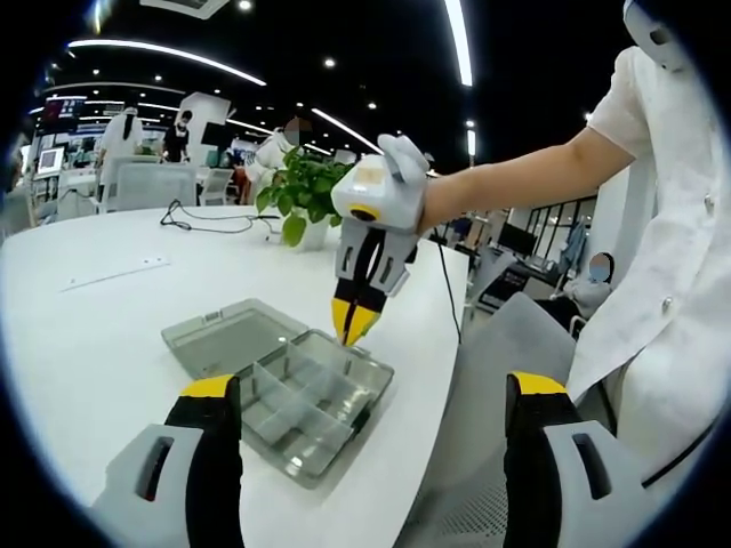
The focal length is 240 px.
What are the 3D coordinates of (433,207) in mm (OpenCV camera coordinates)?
(66, -68, 240)

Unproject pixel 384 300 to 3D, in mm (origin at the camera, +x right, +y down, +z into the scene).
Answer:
(13, 28, 233)

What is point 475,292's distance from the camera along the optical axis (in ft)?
4.459

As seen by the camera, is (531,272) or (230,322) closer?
(230,322)

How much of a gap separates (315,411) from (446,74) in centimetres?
389.1

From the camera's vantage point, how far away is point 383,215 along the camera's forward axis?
19.2 cm

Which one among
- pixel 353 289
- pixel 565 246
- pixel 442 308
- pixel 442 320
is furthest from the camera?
pixel 565 246

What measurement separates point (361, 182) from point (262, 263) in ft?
1.446

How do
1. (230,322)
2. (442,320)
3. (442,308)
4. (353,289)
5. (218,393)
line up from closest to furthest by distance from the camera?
(218,393) → (353,289) → (230,322) → (442,320) → (442,308)

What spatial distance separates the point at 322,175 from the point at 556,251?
16.335 feet

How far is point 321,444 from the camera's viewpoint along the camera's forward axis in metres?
0.182

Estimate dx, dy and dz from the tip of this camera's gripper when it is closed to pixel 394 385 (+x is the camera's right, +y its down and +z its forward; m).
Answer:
(0.029, 0.092, 0.180)

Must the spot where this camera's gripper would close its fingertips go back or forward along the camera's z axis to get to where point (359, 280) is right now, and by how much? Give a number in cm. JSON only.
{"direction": "forward", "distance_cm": 12.9}

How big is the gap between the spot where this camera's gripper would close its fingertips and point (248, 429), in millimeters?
117

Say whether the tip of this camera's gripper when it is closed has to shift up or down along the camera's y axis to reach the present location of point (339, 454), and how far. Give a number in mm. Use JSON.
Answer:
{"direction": "down", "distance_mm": 114}

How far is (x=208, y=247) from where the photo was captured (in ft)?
1.714

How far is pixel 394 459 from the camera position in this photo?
0.185 meters

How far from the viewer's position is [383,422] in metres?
0.230

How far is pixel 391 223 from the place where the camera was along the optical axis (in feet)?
0.686

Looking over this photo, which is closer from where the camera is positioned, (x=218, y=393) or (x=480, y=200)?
(x=218, y=393)

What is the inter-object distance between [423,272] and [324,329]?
1.916ft

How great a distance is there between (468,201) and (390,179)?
12.0 cm

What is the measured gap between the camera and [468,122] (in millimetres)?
3468

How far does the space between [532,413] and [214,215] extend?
1.079 m

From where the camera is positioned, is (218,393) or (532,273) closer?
(218,393)

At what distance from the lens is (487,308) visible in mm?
2716

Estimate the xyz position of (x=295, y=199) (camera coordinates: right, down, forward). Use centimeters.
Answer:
(-21.5, -20.9, 64.1)
